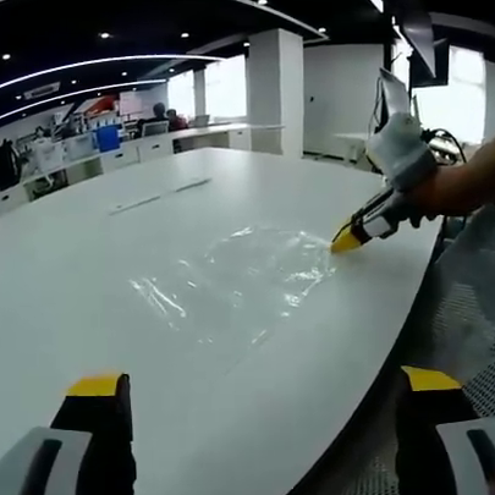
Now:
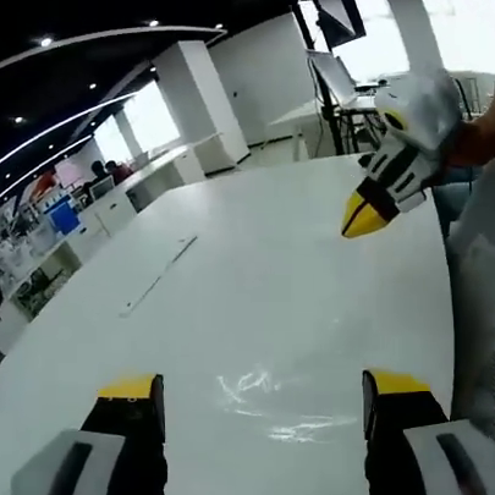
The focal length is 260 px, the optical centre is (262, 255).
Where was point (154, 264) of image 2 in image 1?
[161, 189]
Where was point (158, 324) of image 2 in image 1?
[133, 227]
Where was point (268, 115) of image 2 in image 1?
[333, 129]
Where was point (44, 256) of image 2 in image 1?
[74, 162]
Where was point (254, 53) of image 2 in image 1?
[345, 69]
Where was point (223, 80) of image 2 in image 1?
[305, 81]
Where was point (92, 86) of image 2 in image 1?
[184, 35]
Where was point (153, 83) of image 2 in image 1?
[241, 57]
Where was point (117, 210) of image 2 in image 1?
[158, 151]
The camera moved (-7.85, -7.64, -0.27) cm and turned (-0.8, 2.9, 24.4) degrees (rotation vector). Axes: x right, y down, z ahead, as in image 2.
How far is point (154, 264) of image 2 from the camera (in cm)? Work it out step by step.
Match in image 1: (161, 189)
Lens distortion: too large to triangulate
Estimated depth ≈ 64.9 cm
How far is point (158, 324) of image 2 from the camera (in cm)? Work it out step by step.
Match in image 1: (133, 227)
Lens distortion: too large to triangulate
Estimated depth ≈ 44.6 cm
